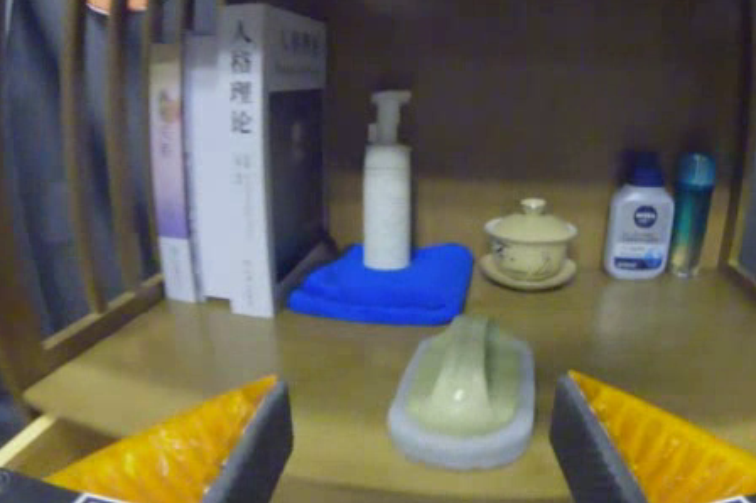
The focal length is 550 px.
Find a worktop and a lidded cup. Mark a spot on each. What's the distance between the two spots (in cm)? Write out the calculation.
Worktop: pixel (689, 368), depth ≈ 31.8 cm
Lidded cup: pixel (530, 242), depth ≈ 44.7 cm
Offset across the image ≈ 12.7 cm
Depth offset = 44.7 - 31.8 = 12.9 cm
Total distance = sqrt(offset across the image^2 + depth offset^2) = sqrt(12.7^2 + 12.9^2) = 18.1 cm
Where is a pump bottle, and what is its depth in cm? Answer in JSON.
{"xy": [387, 186], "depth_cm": 48.7}
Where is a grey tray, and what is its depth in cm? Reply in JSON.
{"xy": [463, 394], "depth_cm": 24.0}
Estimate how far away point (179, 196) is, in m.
0.390
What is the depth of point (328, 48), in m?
0.515
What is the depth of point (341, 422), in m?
0.266
